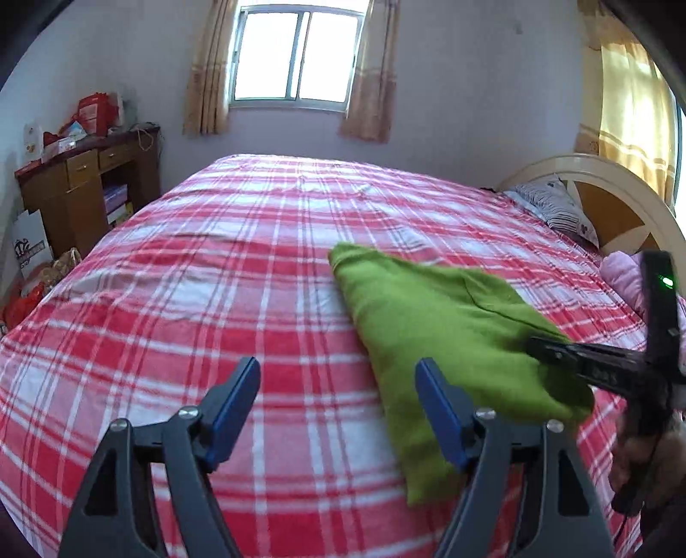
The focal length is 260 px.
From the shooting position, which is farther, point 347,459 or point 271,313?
point 271,313

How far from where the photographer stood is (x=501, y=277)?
1.316 ft

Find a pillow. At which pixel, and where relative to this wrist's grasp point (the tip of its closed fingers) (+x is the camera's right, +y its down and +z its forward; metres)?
(553, 206), offset (1.039, -0.442, 0.745)

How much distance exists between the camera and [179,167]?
63.65 inches

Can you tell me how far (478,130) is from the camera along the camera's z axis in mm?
1750

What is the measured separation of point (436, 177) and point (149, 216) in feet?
7.11

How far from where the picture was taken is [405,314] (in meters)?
0.22

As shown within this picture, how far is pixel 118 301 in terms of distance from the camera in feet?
0.67

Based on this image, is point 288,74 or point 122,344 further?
point 288,74

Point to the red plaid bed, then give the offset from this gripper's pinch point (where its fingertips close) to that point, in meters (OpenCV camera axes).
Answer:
[222, 301], offset (-0.113, -0.026, 0.120)

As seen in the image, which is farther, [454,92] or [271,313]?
[454,92]

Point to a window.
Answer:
(296, 56)

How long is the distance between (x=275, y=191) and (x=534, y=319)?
1.939 feet

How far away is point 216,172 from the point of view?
73.8cm

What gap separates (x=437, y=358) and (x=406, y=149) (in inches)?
82.77

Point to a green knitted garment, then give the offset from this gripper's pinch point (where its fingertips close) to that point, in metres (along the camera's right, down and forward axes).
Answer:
(446, 335), offset (0.091, 0.000, 0.070)

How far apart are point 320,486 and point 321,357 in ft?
0.35

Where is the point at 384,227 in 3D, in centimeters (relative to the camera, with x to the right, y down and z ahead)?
(9.7, -12.4, 49.3)

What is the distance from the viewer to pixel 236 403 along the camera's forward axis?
87mm

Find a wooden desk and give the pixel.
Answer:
[86,189]

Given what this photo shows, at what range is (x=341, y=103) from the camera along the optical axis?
1.62 meters

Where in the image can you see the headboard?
(600, 193)

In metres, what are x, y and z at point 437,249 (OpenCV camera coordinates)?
(0.187, -0.077, 0.451)
